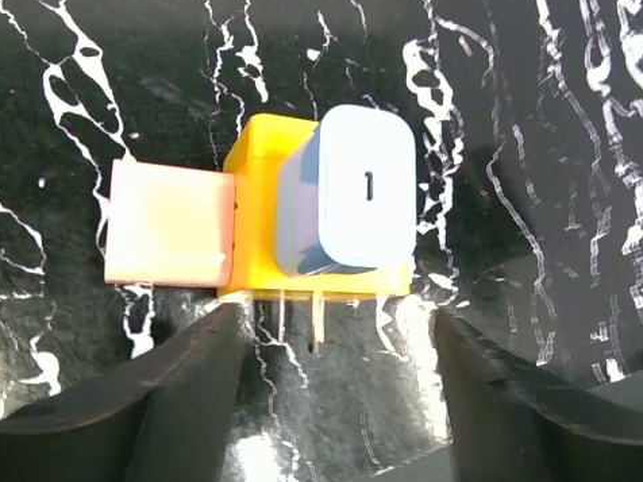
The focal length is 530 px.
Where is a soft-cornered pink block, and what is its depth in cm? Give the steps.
Position in the image: (172, 213)
Opposite edges: (109, 221), (233, 229)
Size in the image = √((233 − 109)² + (229 − 221)²) = 124 px
Real size ≈ 4.0 cm
Distance from the camera = focal length × real size ÷ size in the image = 530 × 4.0 ÷ 124 = 17.1 cm
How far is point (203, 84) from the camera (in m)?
0.23
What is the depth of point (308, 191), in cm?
14.0
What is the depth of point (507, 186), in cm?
28.5
